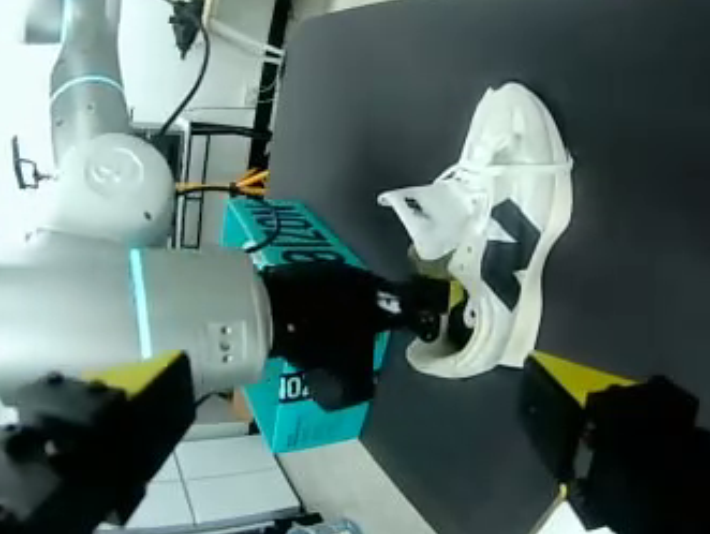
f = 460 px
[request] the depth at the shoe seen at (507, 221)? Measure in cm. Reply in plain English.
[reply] The shoe seen at (507, 221) sits about 37 cm away.
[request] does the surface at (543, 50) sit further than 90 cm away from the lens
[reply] No
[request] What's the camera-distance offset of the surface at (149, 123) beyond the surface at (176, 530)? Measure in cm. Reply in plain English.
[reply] 39 cm.
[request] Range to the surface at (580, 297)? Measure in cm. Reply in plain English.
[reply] 38 cm from the camera.
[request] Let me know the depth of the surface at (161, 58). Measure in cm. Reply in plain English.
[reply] Roughly 270 cm from the viewpoint.
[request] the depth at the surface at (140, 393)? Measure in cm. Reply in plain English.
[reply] It's about 8 cm away.
